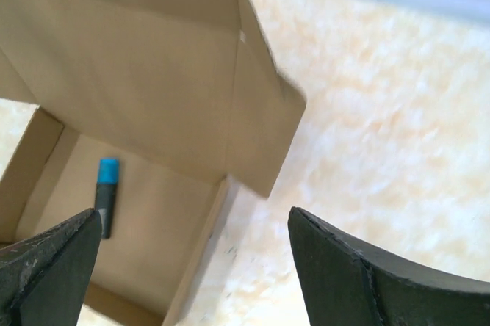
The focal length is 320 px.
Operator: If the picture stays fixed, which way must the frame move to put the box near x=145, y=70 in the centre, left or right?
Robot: left
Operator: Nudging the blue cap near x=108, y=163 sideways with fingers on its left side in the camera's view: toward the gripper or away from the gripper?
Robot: toward the gripper
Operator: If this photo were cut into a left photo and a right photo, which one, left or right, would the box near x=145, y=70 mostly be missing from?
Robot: right
